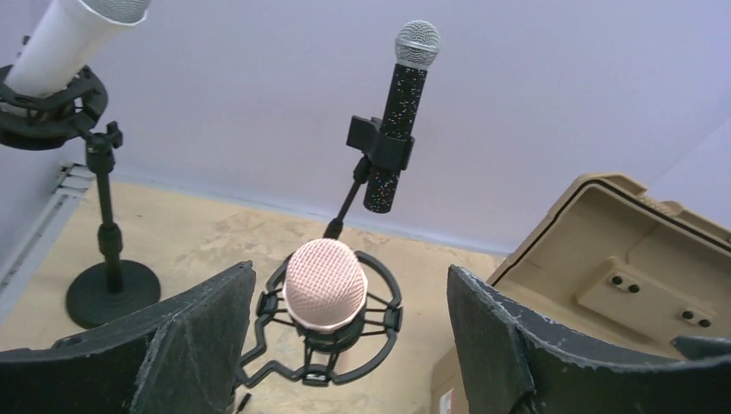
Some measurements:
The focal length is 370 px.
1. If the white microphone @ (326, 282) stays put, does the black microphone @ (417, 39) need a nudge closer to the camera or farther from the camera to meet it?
Closer.
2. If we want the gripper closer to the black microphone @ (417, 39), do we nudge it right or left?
Right.
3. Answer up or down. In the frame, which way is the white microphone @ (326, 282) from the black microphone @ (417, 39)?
Down.
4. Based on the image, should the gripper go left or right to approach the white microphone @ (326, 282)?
Left.
